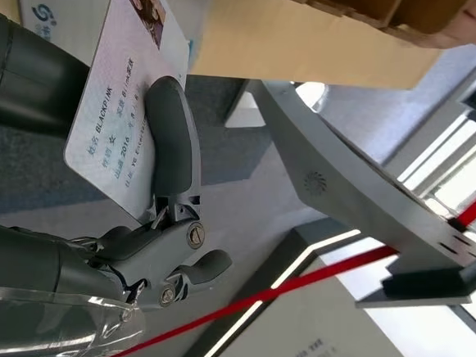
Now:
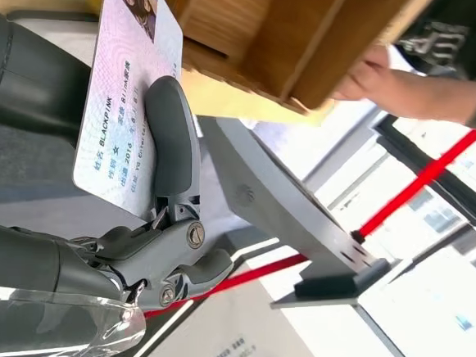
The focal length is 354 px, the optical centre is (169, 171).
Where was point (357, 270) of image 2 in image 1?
[463, 263]
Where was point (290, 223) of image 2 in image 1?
[372, 212]
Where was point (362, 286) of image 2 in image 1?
[472, 282]
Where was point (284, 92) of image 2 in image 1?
[390, 13]
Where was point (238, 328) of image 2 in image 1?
[315, 329]
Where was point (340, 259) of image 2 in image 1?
[439, 250]
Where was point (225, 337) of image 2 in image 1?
[301, 338]
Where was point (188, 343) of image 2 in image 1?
[261, 344]
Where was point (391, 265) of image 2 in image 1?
out of view
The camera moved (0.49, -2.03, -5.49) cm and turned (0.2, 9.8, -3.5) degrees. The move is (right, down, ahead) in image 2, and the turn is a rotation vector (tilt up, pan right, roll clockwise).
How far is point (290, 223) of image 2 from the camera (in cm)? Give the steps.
Same point in image 1: (372, 212)
Lens distortion: small
With the camera's turn undone = (372, 212) rotated by (-0.2, -9.8, 3.5) degrees = (296, 220)
Disparity in x = 296 - 290 = 6 px, too small to triangulate
Estimated depth ≈ 122.3 cm
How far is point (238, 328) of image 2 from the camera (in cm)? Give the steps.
Same point in image 1: (315, 329)
Lens distortion: small
With the camera's turn undone = (315, 329) rotated by (-0.2, -9.8, 3.5) degrees = (239, 329)
Disparity in x = 239 - 238 = 1 px, too small to triangulate
Estimated depth ≈ 305.4 cm
